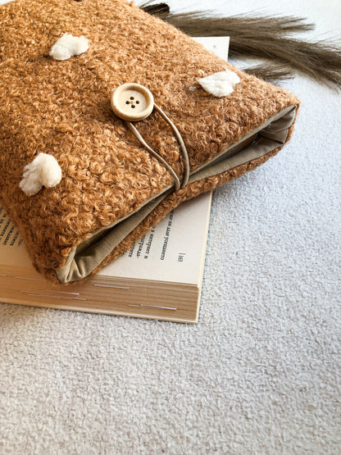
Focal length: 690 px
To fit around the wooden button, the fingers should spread 1.0 inches.
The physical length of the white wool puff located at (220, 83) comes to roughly 1.0 inches.
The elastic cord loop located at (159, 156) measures 0.8 inches across.
